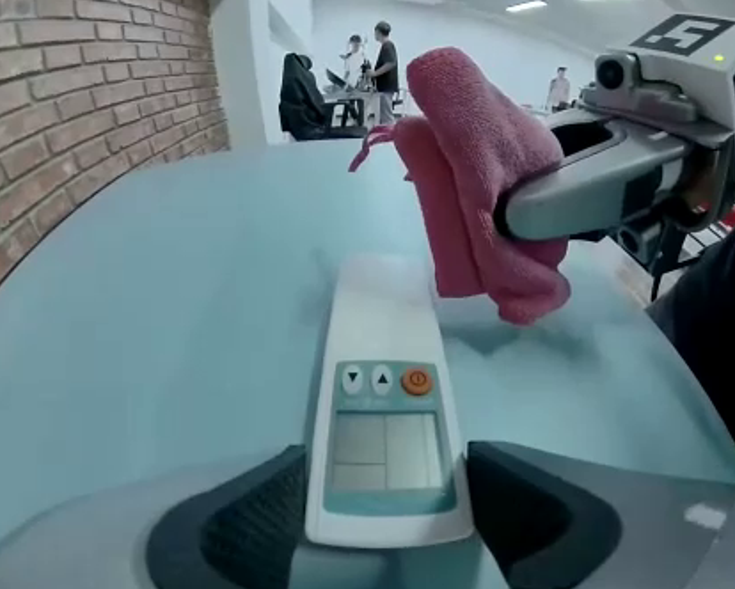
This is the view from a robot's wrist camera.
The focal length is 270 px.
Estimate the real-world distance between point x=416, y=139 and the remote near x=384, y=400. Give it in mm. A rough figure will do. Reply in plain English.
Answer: Measured point to point, point x=416, y=139 and the remote near x=384, y=400 are 107 millimeters apart.
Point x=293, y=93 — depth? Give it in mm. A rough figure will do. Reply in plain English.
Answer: The z-distance from the camera to point x=293, y=93 is 1821 millimeters.
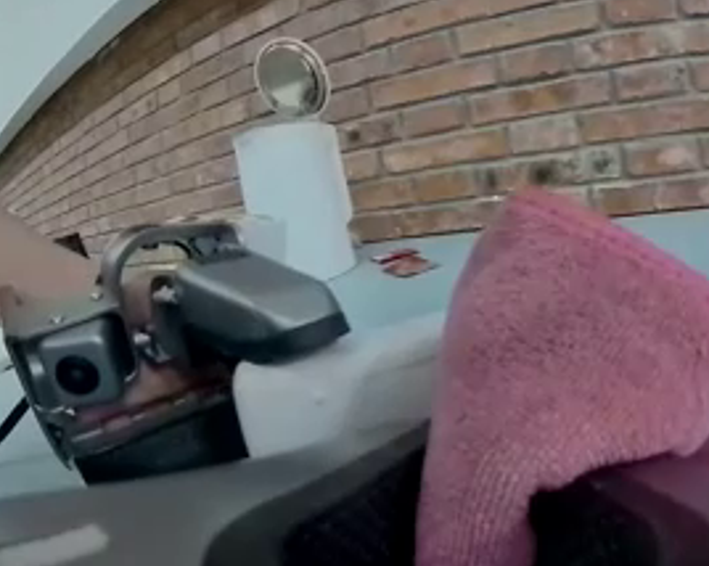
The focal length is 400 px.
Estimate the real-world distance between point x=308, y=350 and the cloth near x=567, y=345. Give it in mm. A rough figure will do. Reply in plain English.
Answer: Measured point to point, point x=308, y=350 and the cloth near x=567, y=345 are 70 millimeters apart.
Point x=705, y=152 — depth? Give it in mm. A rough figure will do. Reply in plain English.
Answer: The z-distance from the camera to point x=705, y=152 is 398 millimeters.
